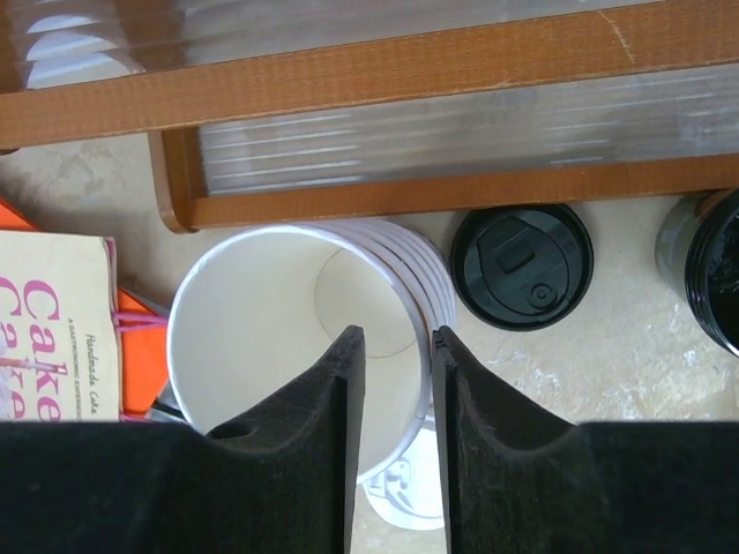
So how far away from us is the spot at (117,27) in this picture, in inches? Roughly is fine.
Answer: 11 inches.
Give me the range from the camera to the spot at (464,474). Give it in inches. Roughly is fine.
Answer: 3 inches.
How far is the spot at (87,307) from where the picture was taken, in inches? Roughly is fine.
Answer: 14 inches.
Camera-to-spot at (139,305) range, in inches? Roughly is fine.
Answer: 14 inches.
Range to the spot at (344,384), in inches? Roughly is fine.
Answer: 4 inches.
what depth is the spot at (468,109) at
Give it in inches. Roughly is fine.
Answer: 12 inches.
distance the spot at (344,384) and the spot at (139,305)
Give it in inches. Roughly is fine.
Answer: 12 inches.
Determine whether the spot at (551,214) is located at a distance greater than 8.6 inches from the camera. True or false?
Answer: True.
